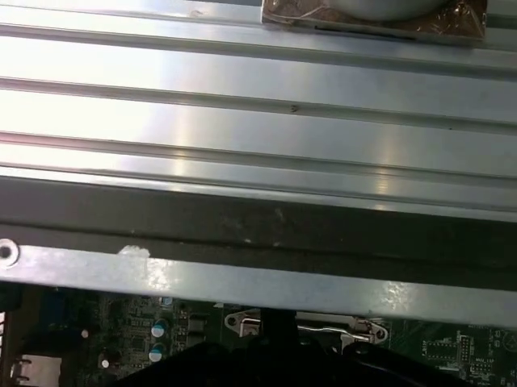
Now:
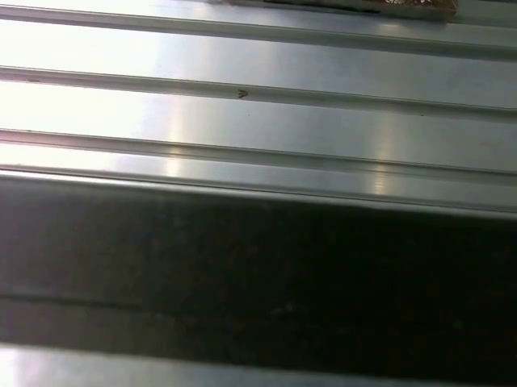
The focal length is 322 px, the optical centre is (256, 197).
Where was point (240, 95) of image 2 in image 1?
[291, 111]
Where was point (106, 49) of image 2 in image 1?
[173, 69]
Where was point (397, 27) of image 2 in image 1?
[429, 52]
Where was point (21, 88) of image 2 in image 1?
[100, 103]
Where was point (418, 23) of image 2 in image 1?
[448, 48]
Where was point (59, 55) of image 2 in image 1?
[132, 74]
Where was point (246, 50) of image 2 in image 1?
[297, 71]
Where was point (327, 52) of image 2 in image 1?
[368, 73]
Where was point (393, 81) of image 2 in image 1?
[426, 100]
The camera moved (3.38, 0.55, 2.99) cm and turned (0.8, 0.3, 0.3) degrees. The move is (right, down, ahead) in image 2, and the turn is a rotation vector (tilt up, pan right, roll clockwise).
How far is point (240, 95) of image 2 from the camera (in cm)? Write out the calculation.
In image 1: (291, 111)
Lens distortion: small
With the camera's turn undone = (291, 111) rotated by (-0.8, -0.3, -0.3) degrees = (289, 116)
Parallax in x = 289 - 240 = 49 px
Pixels from centre = 289 - 256 = 33 px
Depth = (focal length * move right - pixels from centre * move ahead) / parallax = (322 * 3.38 - 33 * 2.99) / 49 = (1088.36 - 98.67) / 49 = 989.69 / 49 = 20.2 cm
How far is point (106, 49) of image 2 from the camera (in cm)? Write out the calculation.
In image 1: (173, 69)
Lens distortion: small
With the camera's turn undone = (173, 69) rotated by (-0.8, -0.3, -0.3) degrees = (171, 74)
Parallax in x = 171 - 106 = 65 px
Pixels from centre = 171 - 256 = -85 px
Depth = (focal length * move right - pixels from centre * move ahead) / parallax = (322 * 3.38 - (-85) * 2.99) / 65 = (1088.36 - (-254.15)) / 65 = 1342.51 / 65 = 20.7 cm
